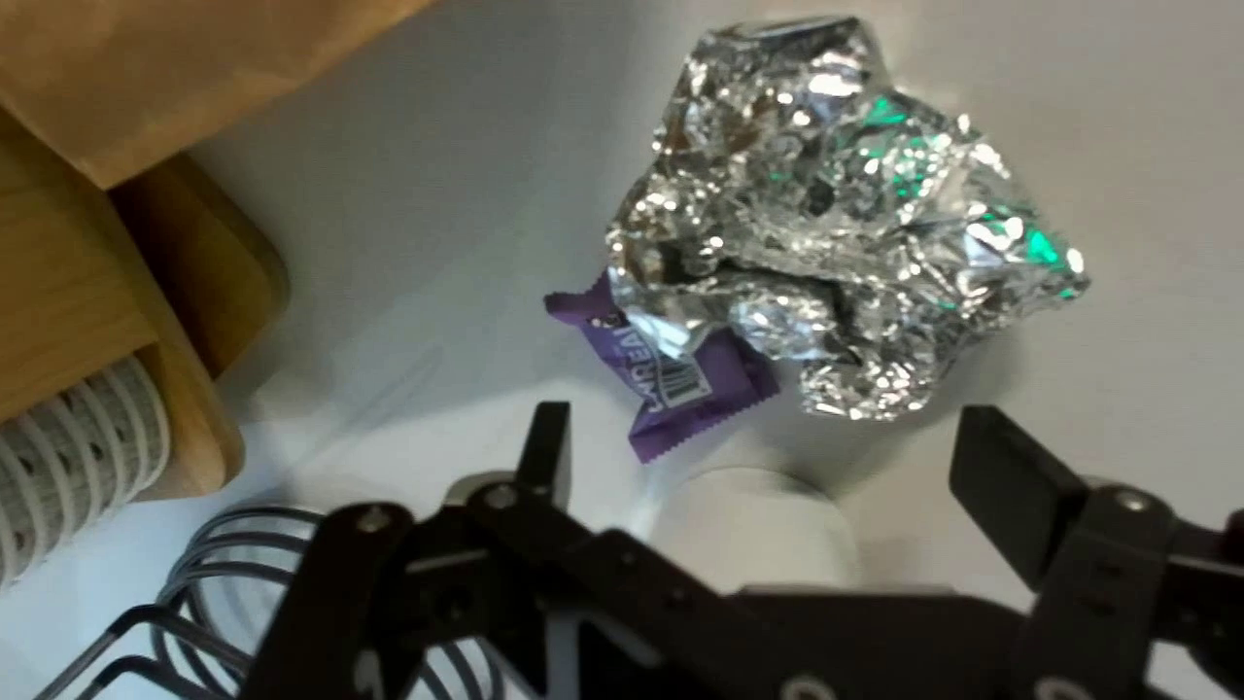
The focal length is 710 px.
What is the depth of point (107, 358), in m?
0.216
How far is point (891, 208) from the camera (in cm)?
16.9
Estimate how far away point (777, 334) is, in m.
0.178
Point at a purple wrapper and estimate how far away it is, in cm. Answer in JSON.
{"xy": [697, 390], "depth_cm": 20.2}
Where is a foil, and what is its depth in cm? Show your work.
Position in the image: (827, 227)
Endpoints: (669, 103), (954, 360)
Size in pixels = sqrt((954 - 669)^2 + (360 - 103)^2) = 384 px
Actual size ≈ 9.6 cm
Depth = focal length * actual size / size in pixels = 710 * 9.6 / 384 = 17.8 cm
